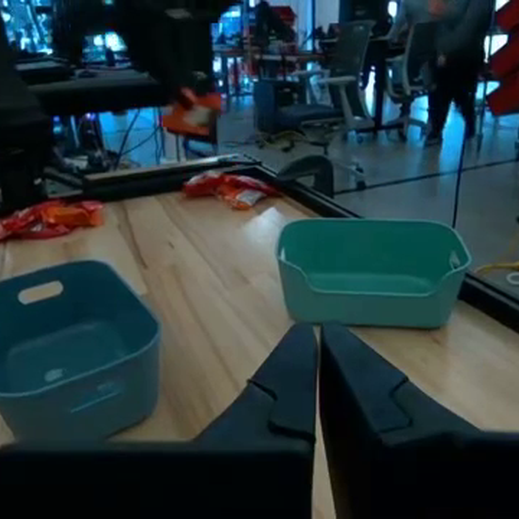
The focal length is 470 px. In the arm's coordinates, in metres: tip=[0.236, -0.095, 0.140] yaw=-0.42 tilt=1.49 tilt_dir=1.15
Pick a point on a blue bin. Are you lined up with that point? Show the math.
Blue bin: pixel (71, 343)
Going straight down, the gripper lands: below the image
Offset right in the image ≈ -0.171 m
Offset up in the image ≈ 0.224 m
Image right, in the arm's axes = (cos(yaw), sin(yaw)) = (cos(-0.42), sin(-0.42)) = (0.913, -0.408)
Image up, in the arm's axes = (-sin(yaw), cos(yaw)) = (0.408, 0.913)
Move = offset right × image right + offset up × image up = -0.171 × (0.913, -0.408) + 0.224 × (0.408, 0.913) = (-0.065, 0.274) m
Target = tip + move = (0.236, -0.095) + (-0.065, 0.274) = (0.171, 0.179) m
Length of the move = √((-0.065)² + 0.274²) = 0.282 m
Lined up (within 0.02 m)? 0.282 ≥ 0.02, so no
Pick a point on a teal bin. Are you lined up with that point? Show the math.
Teal bin: pixel (372, 271)
Going straight down, the gripper lands: below the image
Offset right in the image ≈ 0.092 m
Offset up in the image ≈ 0.319 m
Image right, in the arm's axes = (cos(yaw), sin(yaw)) = (cos(-0.42), sin(-0.42)) = (0.913, -0.408)
Image up, in the arm's axes = (-sin(yaw), cos(yaw)) = (0.408, 0.913)
Move = offset right × image right + offset up × image up = 0.092 × (0.913, -0.408) + 0.319 × (0.408, 0.913) = (0.214, 0.254) m
Target = tip + move = (0.236, -0.095) + (0.214, 0.254) = (0.450, 0.159) m
Length of the move = √(0.214² + 0.254²) = 0.332 m
Lined up (within 0.02 m)? 0.332 ≥ 0.02, so no
